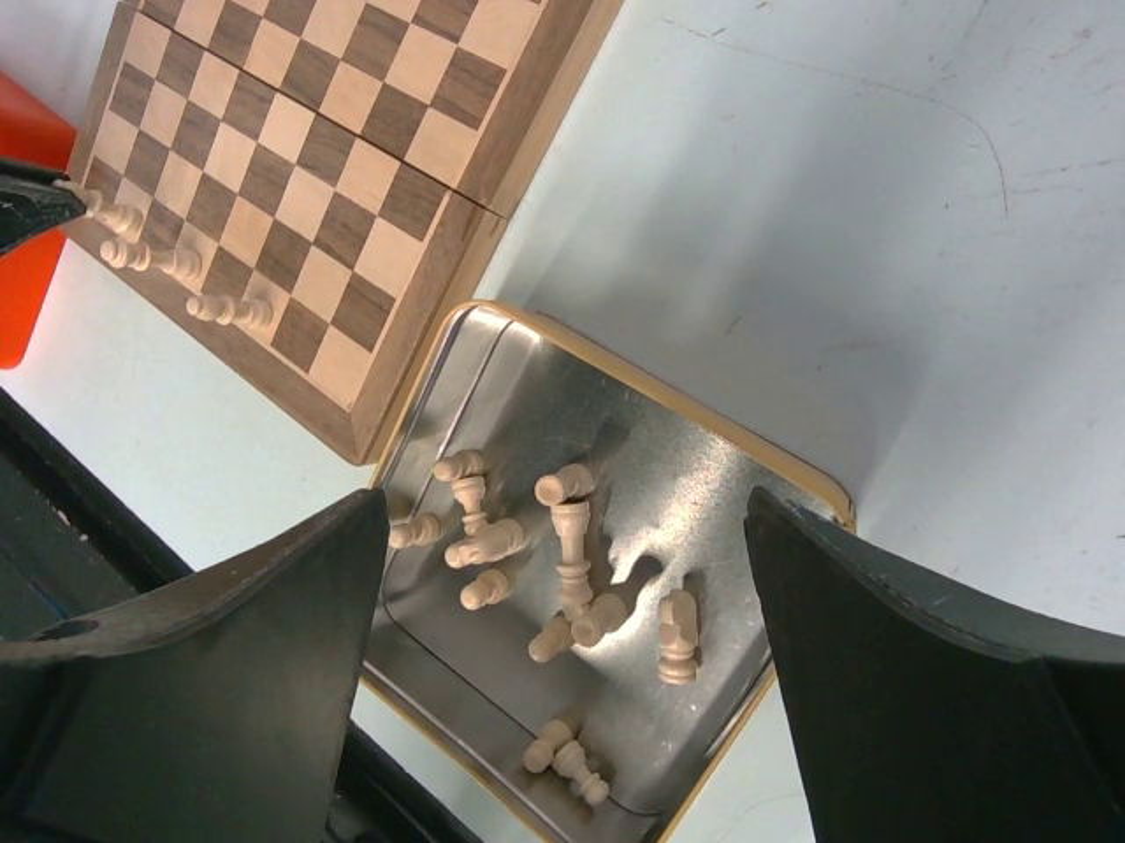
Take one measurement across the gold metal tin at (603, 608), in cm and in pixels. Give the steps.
Actual size: about 18.8 cm
Edge pixels: (381, 484), (760, 696)
Size in pixels = sqrt((760 - 381)^2 + (696 - 484)^2) = 434 px
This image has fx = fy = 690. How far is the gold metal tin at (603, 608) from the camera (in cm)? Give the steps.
Depth = focal length * actual size / size in pixels = 690 * 18.8 / 434 = 29.9 cm
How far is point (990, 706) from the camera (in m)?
0.063
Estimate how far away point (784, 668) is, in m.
0.125
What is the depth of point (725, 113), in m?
0.293
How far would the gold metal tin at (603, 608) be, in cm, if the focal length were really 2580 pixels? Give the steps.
Depth = focal length * actual size / size in pixels = 2580 * 18.8 / 434 = 111.8 cm
